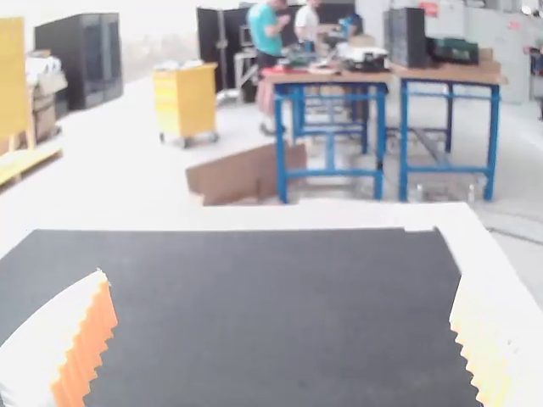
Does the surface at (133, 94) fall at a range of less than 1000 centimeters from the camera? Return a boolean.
True

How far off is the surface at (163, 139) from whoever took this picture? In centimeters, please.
About 511.4 centimeters

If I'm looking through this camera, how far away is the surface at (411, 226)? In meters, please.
About 1.005 meters

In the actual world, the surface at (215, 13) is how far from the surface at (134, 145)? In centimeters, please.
About 324.4 centimeters

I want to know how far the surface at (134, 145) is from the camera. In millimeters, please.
About 4986 millimeters

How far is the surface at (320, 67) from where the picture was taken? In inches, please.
About 112.6 inches

